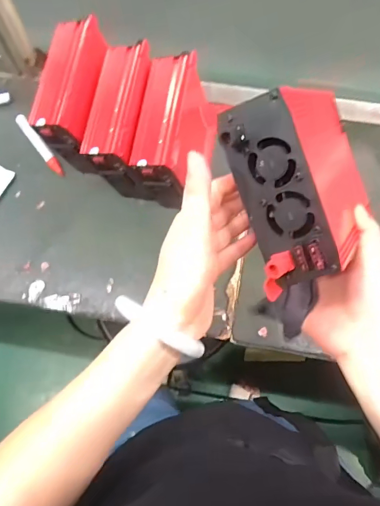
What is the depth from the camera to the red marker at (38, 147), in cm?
68.3
